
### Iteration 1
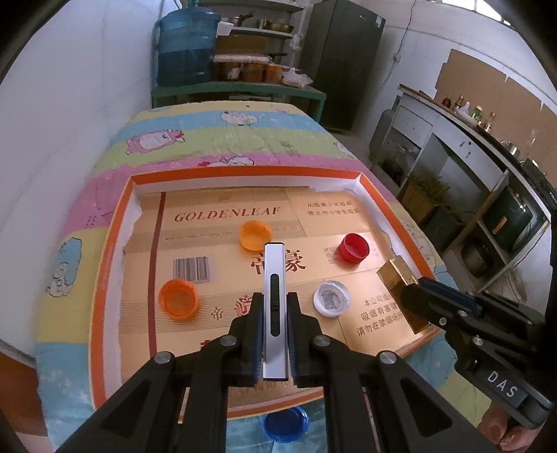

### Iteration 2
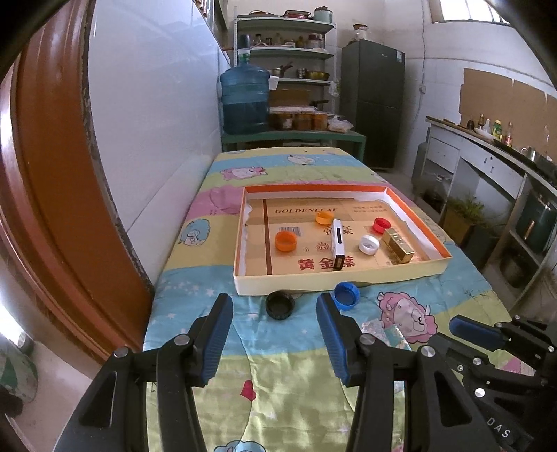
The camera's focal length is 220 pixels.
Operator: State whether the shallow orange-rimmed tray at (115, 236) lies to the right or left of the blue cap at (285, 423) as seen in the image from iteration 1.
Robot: left
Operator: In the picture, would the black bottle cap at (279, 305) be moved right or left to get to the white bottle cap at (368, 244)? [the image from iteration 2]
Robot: right
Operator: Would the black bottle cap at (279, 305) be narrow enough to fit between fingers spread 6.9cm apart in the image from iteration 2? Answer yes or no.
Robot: yes
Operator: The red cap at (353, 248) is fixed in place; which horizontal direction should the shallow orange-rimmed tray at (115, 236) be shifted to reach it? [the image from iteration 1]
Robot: right
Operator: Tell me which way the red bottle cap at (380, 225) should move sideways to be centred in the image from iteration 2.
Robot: left
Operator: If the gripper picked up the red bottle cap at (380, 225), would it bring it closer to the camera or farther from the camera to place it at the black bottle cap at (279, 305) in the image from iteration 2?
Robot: closer
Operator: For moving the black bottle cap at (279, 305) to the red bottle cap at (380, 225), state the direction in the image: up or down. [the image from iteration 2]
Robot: up
